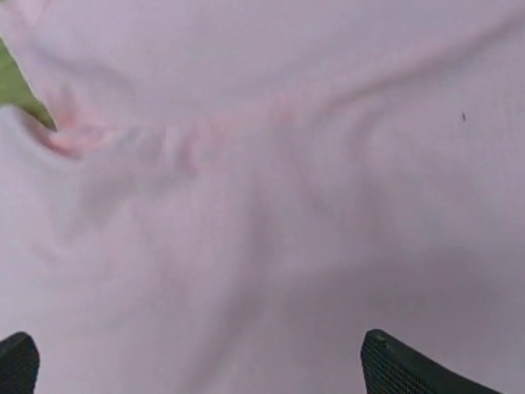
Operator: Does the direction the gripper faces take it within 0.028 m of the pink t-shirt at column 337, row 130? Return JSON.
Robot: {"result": false}
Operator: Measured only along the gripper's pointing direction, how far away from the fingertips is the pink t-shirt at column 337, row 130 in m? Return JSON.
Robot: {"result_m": 0.096}
